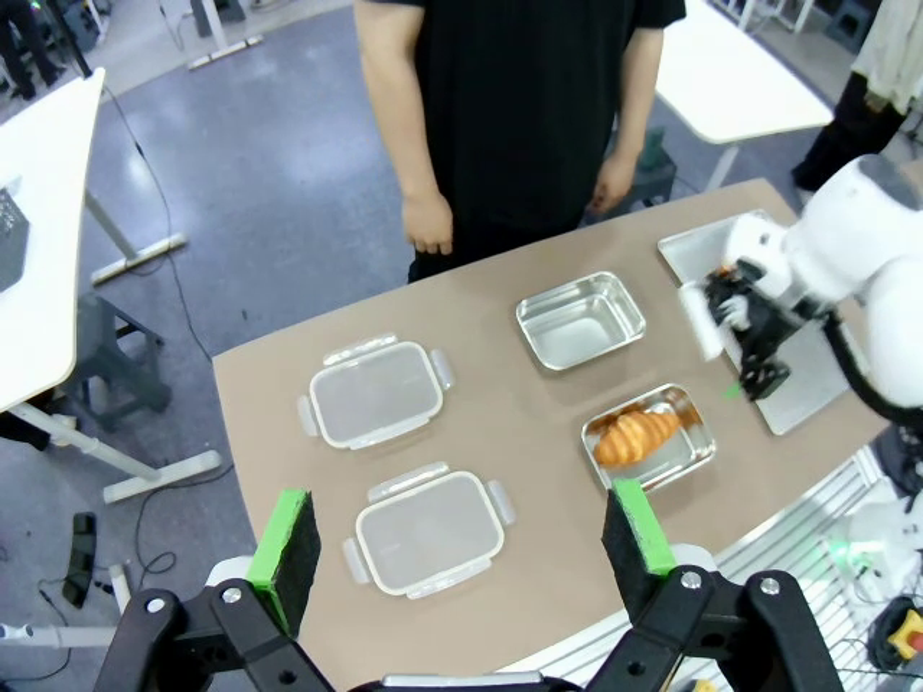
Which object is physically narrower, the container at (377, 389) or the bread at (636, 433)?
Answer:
the bread
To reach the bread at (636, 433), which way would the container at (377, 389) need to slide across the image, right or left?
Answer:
right
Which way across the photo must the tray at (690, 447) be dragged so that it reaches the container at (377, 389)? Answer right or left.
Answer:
left
